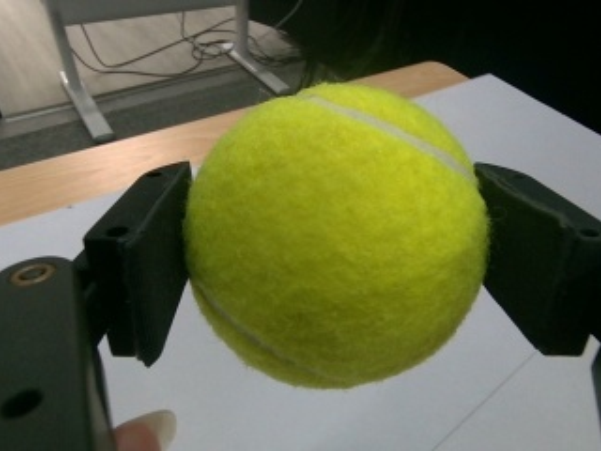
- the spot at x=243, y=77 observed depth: 80 in
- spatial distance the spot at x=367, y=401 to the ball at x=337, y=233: 8 in
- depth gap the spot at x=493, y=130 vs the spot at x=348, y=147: 17 in
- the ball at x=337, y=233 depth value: 3 in
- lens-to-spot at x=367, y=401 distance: 10 in
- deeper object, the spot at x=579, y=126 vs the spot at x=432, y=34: the spot at x=432, y=34
